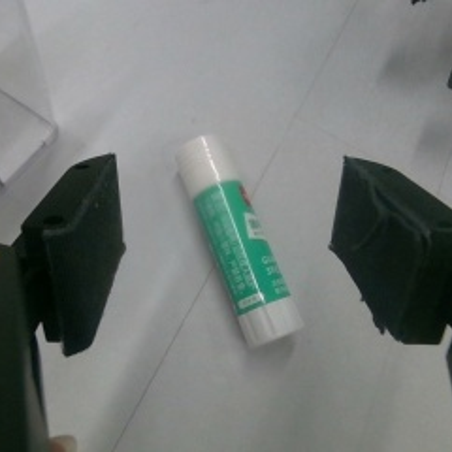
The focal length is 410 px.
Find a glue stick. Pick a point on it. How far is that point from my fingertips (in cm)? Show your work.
Where the fingertips would meet: pixel (219, 208), depth ≈ 10.8 cm
Glue stick: pixel (236, 238), depth ≈ 17.5 cm
Ahead = object depth - fingertip depth = 17.5 - 10.8 = 6.7 cm
Right of the fingertips ≈ 1.0 cm
Down from the fingertips ≈ 1.0 cm
Straight-line distance = √(ahead² + right² + down²) = √(6.7² + 1.0² + 1.0²) = 6.8 cm
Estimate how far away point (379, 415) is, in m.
0.18
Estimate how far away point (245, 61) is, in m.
0.25
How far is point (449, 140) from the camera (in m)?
0.25
